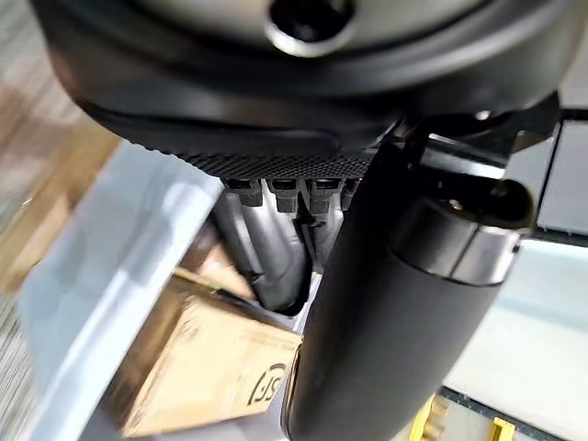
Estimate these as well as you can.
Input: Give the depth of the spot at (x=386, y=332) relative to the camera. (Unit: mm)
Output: 73
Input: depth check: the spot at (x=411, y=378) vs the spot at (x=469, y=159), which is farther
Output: spot at (x=411, y=378)
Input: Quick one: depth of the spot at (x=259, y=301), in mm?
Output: 435
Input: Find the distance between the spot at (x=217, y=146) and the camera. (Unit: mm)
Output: 66
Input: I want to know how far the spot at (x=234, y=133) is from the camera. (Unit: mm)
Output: 61
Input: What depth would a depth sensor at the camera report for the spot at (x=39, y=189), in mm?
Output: 467
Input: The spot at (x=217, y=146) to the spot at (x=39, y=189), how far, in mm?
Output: 590
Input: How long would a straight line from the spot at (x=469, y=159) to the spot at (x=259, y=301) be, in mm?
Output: 412
